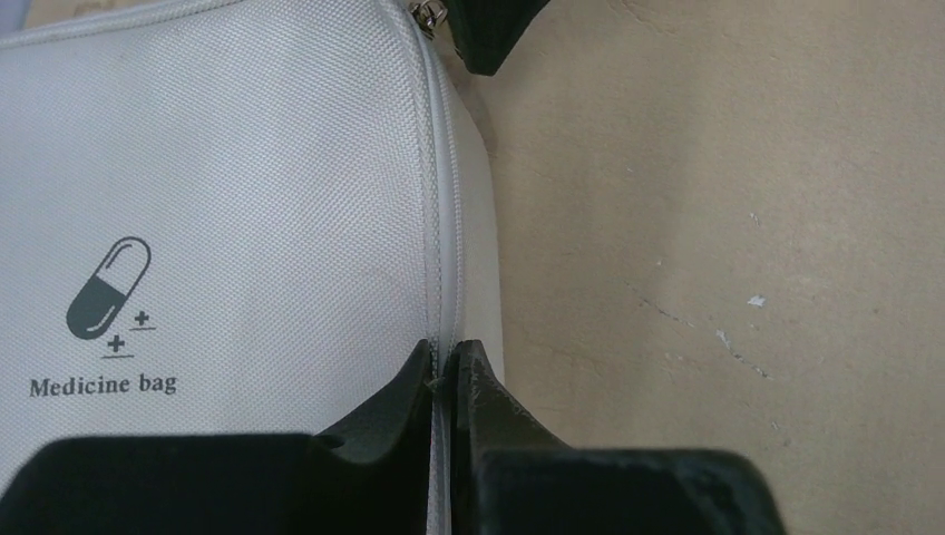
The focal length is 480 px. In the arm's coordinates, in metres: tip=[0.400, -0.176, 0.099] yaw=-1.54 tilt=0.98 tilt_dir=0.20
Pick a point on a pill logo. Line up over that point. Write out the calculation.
Pill logo: at (96, 305)
Where the gripper would land: (506, 347)
Error right in the image ~ -0.157 m
Error up in the image ~ 0.017 m
Image right, in the arm's axes = (cos(yaw), sin(yaw)) = (cos(-1.54), sin(-1.54)) = (0.031, -1.000)
Image up, in the arm's axes = (-sin(yaw), cos(yaw)) = (1.000, 0.031)
Move = error right * image right + error up * image up = -0.157 * (0.031, -1.000) + 0.017 * (1.000, 0.031) = (0.012, 0.158) m
Goal = tip + move = (0.400, -0.176) + (0.012, 0.158) = (0.412, -0.018) m
Length of the move = sqrt(0.012**2 + 0.158**2) = 0.158 m
Lined up before the move (within 0.02 m)? 0.158 >= 0.02, so no
